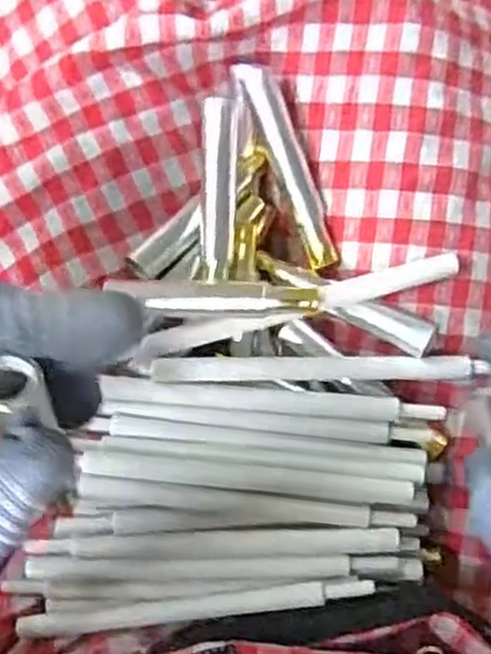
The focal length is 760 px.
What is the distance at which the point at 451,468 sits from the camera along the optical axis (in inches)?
13.31

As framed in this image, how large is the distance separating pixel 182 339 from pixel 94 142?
0.298ft

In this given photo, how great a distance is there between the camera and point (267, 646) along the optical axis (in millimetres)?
275

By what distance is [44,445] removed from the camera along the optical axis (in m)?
0.177

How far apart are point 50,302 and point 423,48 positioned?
22.6 centimetres

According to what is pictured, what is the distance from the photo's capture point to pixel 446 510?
1.137 feet

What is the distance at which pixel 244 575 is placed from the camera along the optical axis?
309 mm

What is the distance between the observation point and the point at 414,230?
0.332 m

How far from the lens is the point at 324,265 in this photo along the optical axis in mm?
343

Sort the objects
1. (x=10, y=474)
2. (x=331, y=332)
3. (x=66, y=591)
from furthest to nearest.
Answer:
(x=331, y=332)
(x=66, y=591)
(x=10, y=474)

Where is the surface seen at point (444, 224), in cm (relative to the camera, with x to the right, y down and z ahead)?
(8.4, -4.2, 33.1)

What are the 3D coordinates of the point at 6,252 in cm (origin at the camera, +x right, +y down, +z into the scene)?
(-10.7, -3.3, 33.9)

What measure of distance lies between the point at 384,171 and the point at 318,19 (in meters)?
0.072

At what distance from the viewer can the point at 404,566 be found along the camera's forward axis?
0.316m

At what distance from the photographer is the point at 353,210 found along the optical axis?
1.111 feet

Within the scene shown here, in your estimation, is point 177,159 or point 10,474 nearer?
point 10,474

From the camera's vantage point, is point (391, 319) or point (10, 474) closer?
point (10, 474)

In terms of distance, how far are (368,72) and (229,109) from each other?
6.3 cm

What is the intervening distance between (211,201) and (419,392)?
0.122m

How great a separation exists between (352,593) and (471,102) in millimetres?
214

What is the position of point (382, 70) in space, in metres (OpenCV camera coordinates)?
(0.057, -0.107, 0.334)

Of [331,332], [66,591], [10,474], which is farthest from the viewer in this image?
[331,332]
